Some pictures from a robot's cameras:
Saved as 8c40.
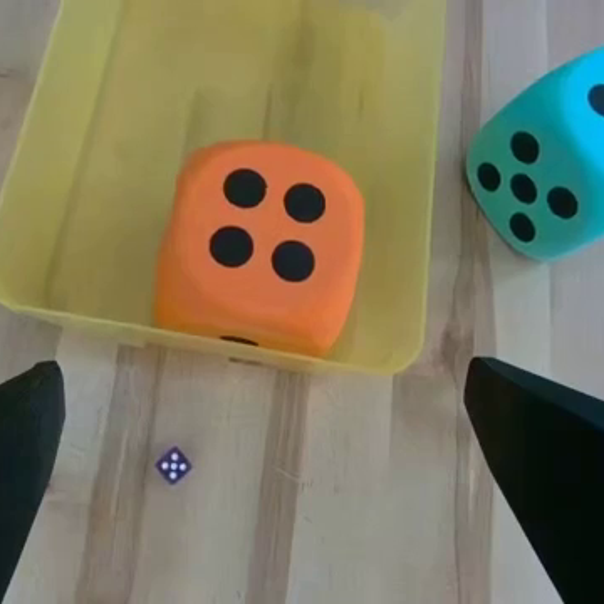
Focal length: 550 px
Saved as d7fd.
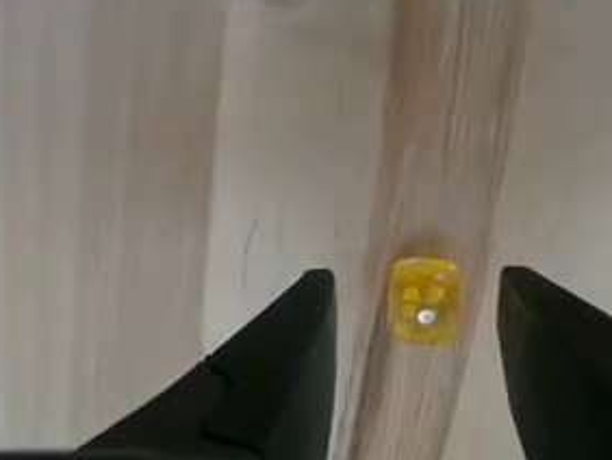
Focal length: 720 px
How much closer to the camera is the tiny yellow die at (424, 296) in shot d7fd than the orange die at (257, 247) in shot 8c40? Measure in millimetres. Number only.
69
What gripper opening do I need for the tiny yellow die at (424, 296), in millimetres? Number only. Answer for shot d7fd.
15
